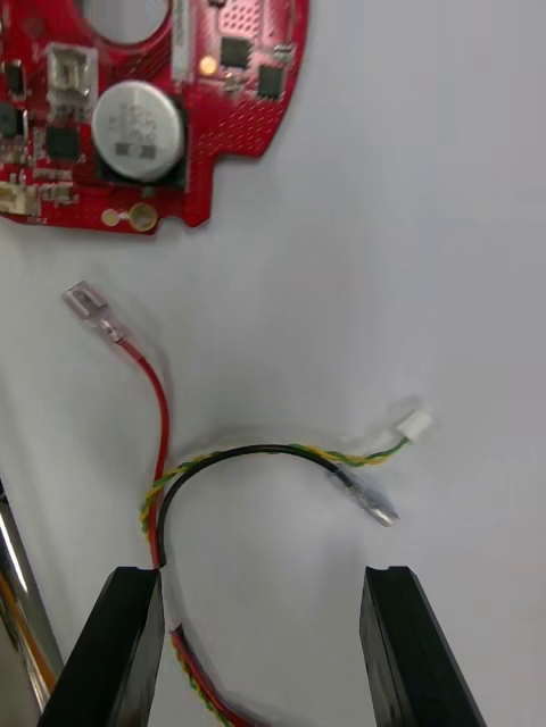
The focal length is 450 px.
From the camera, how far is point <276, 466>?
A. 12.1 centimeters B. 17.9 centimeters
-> A
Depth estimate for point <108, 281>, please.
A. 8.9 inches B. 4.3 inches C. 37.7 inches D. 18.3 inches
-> B
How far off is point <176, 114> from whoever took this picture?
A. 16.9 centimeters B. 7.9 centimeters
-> B
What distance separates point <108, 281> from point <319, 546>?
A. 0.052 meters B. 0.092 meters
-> B
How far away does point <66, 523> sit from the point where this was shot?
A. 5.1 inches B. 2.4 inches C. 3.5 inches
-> A
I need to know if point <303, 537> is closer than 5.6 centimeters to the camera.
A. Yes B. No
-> B
